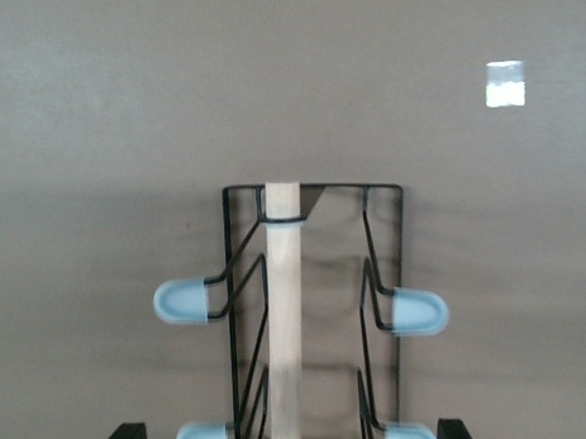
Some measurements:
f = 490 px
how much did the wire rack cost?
Can't tell its price from a photo.
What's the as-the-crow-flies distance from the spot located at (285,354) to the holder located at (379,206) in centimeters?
18.3
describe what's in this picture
A black wire rack with capped prongs sits against a plain grey-brown surface, with a pale wooden stick running upright through it.
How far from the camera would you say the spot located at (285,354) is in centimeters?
20.1
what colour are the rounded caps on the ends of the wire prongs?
They're light blue.
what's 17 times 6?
102
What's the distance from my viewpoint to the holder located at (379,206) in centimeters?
35.8
